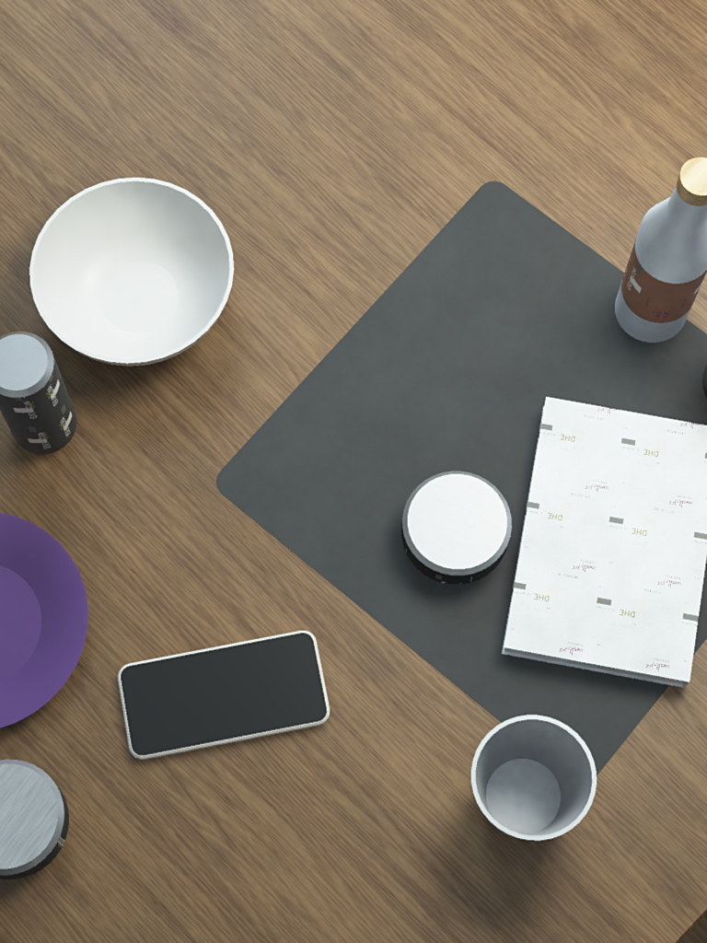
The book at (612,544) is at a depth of 146 centimetres.
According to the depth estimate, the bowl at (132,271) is 155 centimetres from the camera.
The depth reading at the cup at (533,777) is 141 centimetres.
